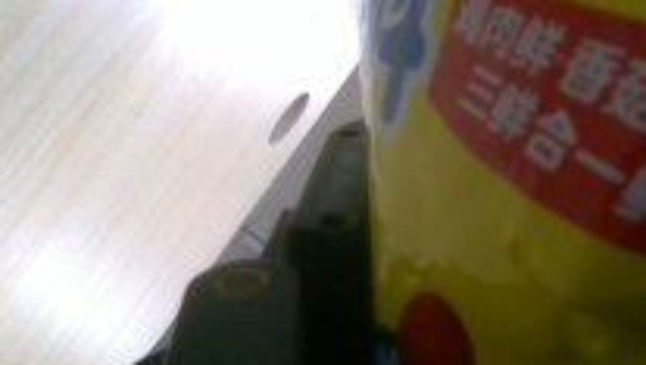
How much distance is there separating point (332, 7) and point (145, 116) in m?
0.18

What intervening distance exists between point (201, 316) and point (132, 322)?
50.7 cm

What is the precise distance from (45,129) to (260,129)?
0.26 meters

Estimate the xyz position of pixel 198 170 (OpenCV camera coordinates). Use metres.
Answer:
(-0.078, -0.009, 0.461)

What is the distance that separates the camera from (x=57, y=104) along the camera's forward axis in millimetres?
272

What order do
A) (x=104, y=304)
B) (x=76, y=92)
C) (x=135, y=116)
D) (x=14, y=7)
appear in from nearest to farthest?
(x=14, y=7) → (x=76, y=92) → (x=135, y=116) → (x=104, y=304)

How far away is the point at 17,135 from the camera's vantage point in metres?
0.26

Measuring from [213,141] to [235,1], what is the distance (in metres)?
0.13

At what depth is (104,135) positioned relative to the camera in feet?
1.05

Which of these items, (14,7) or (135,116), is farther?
(135,116)

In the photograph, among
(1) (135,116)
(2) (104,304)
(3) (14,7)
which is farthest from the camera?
(2) (104,304)

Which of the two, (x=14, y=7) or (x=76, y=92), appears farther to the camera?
(x=76, y=92)

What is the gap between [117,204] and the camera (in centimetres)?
38.4

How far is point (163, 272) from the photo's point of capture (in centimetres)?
55.0

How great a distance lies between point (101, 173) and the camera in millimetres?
342

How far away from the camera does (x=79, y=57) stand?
26.3 centimetres

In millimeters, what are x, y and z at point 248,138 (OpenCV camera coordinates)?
(-52, -33, 513)

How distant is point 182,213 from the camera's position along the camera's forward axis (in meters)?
0.49

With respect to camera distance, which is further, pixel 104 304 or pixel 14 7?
pixel 104 304

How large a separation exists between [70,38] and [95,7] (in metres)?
0.01

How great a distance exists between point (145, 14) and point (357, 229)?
22.0cm

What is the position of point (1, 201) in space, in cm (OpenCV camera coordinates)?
(-12.1, 0.6, 28.6)

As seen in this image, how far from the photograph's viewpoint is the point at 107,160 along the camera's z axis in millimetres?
340
